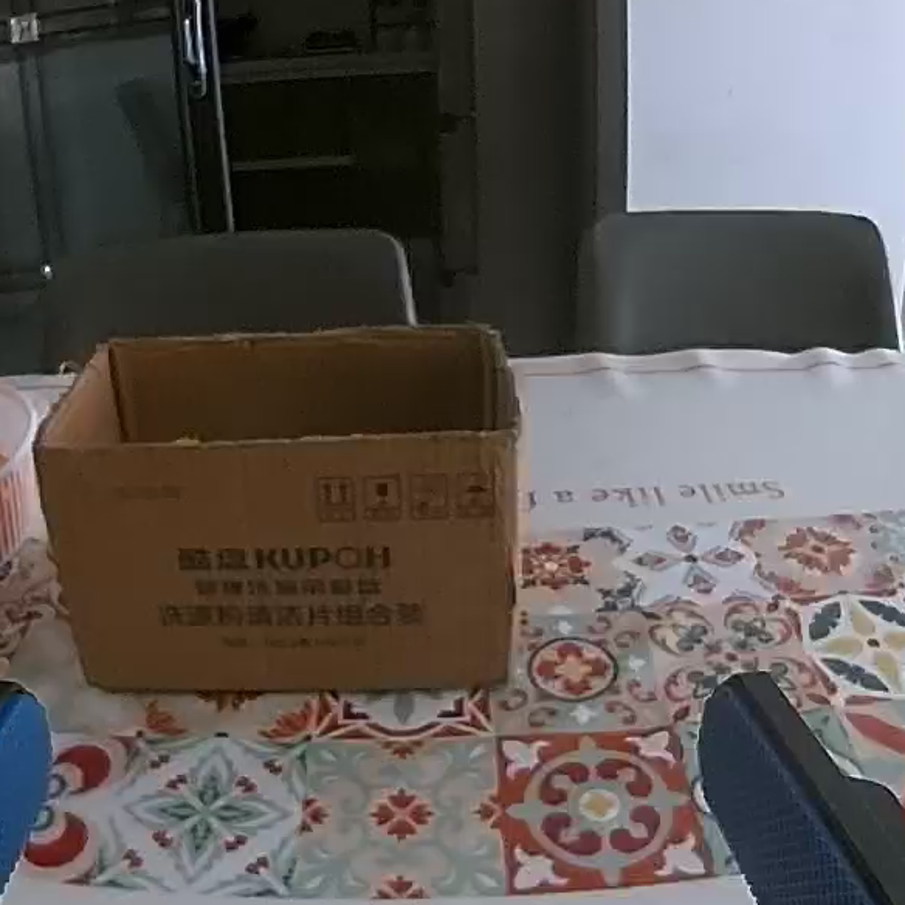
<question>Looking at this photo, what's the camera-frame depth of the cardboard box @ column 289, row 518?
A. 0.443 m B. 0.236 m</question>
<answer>A</answer>
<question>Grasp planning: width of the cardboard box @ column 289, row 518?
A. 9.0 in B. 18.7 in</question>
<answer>A</answer>
